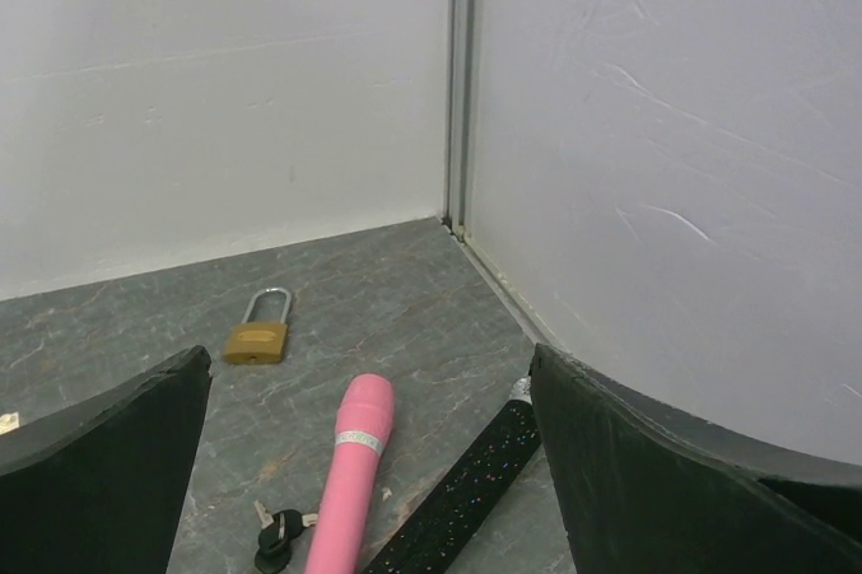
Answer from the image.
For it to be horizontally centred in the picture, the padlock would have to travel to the right.
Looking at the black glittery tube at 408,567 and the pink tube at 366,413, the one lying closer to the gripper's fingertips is the black glittery tube.
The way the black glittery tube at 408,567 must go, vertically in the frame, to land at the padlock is up.
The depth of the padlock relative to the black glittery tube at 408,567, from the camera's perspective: farther.
